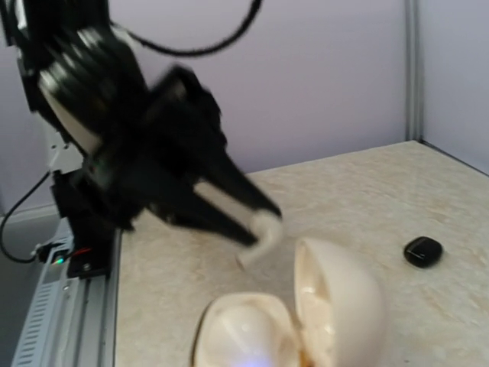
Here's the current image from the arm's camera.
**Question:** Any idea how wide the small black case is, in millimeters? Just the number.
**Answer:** 48

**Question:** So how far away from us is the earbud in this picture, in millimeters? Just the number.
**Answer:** 195

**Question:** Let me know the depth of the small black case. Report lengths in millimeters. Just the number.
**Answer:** 487

